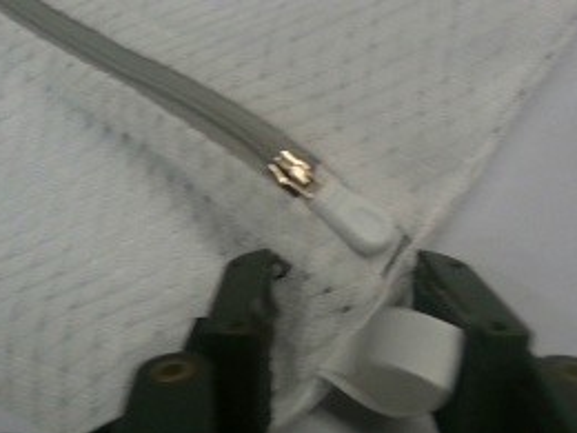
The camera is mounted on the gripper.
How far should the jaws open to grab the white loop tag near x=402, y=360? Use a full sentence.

Edge to edge, the white loop tag near x=402, y=360 spans 0.8 in.

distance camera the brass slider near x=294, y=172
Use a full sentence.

The photo places the brass slider near x=294, y=172 at a depth of 3.9 in.

